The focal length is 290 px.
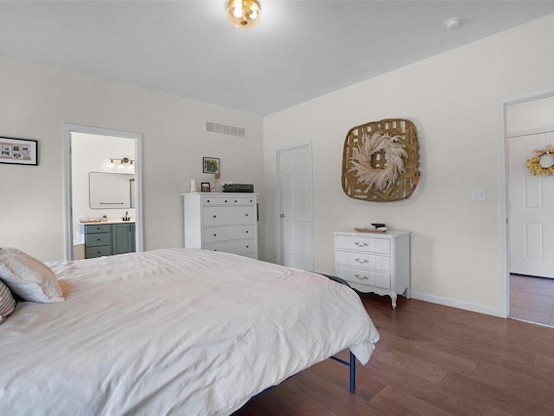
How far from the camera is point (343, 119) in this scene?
3825mm

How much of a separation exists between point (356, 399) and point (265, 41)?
2.85 metres

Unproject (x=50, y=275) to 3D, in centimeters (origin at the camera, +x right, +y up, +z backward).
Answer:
(-102, -30, -132)

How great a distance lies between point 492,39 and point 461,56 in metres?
0.25

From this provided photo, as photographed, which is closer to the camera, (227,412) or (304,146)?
(227,412)

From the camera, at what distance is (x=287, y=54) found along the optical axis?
2903mm

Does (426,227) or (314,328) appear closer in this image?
(314,328)

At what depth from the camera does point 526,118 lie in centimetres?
405

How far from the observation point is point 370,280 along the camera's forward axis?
10.0 ft

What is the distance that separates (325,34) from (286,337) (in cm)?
252

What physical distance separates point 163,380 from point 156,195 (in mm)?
3315

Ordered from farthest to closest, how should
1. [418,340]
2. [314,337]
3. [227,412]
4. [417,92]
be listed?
[417,92]
[418,340]
[314,337]
[227,412]

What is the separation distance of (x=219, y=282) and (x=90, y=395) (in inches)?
29.3

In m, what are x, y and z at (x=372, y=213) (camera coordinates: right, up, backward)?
(1.17, -0.07, -3.55)

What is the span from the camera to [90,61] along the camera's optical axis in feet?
9.89

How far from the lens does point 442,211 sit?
117 inches

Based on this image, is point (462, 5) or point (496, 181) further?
point (496, 181)

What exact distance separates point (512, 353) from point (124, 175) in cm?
593

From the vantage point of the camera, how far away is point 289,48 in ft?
9.16

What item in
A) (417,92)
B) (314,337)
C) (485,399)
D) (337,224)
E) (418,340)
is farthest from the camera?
(337,224)

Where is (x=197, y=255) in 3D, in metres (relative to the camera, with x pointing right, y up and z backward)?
(-0.60, -0.36, -2.20)

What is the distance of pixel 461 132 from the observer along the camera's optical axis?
9.36 feet

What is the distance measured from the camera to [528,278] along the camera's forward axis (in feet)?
12.9
